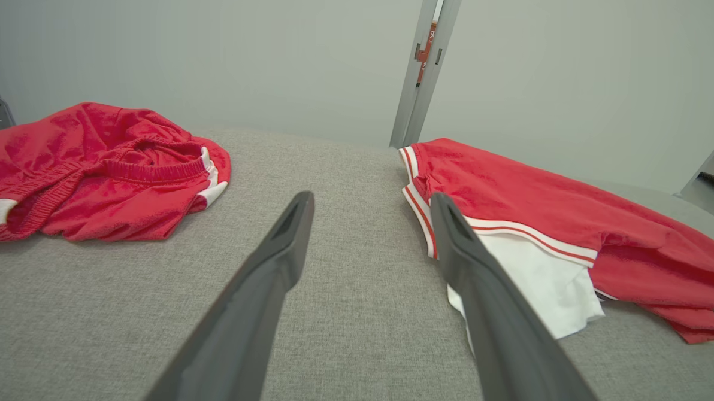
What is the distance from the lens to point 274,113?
715 mm

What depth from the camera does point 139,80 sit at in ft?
2.154

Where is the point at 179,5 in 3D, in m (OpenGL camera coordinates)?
(-0.366, 0.403, -0.576)

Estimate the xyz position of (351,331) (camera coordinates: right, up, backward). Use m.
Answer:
(-0.003, -0.089, -0.202)

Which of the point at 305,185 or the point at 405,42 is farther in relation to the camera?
the point at 405,42

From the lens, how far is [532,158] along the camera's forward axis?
816 millimetres

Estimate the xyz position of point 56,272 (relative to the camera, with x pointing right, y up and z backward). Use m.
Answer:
(-0.212, -0.051, -0.202)

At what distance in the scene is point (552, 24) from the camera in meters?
0.623

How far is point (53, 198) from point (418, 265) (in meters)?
0.305

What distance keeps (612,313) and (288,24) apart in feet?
2.306

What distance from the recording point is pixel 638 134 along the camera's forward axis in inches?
31.04

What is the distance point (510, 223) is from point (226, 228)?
9.97 inches

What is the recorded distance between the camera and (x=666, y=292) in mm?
241

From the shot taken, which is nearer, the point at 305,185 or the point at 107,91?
the point at 305,185

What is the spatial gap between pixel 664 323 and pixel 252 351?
35.8 cm

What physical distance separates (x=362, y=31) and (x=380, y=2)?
0.219ft

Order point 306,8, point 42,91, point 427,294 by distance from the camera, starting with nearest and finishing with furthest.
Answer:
point 427,294 → point 306,8 → point 42,91

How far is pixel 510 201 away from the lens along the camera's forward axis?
287mm

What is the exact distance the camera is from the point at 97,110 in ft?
0.973

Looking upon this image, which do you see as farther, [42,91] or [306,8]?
[42,91]

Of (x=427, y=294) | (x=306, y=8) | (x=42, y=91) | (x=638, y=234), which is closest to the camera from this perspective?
(x=427, y=294)

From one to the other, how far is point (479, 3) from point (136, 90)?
0.805 metres

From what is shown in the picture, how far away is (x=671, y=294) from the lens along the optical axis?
0.789ft
